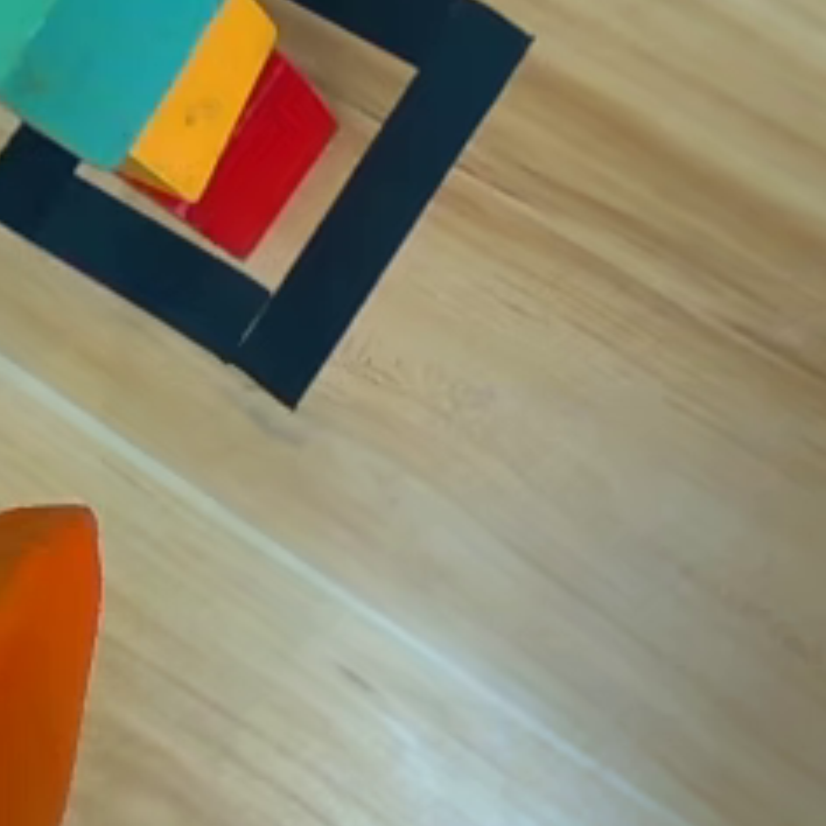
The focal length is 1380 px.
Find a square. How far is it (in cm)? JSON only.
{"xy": [460, 43], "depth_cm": 32.0}
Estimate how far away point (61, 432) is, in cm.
32.9
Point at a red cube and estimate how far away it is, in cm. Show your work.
Position in the image: (281, 131)
Opposite edges: (189, 225), (318, 96)
Size in the image = sqrt((318 - 189)^2 + (225 - 96)^2) = 182 px
Real size: about 4.2 cm
Depth = focal length * real size / size in the image = 1380 * 4.2 / 182 = 31.8 cm
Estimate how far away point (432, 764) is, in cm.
30.3
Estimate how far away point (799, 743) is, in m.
0.288
